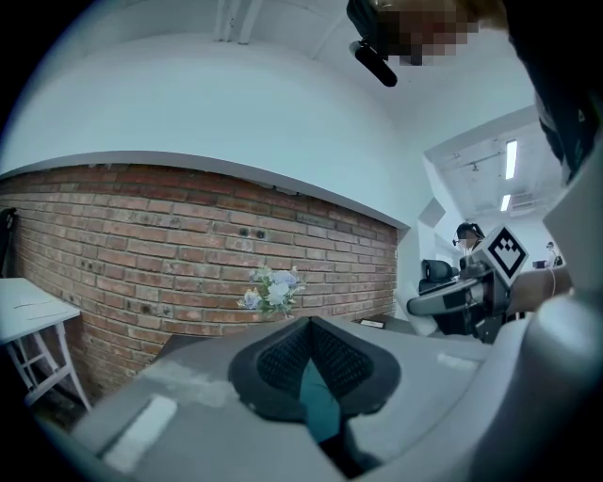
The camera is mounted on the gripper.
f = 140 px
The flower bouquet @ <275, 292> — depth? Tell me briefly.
40.8 cm or so.
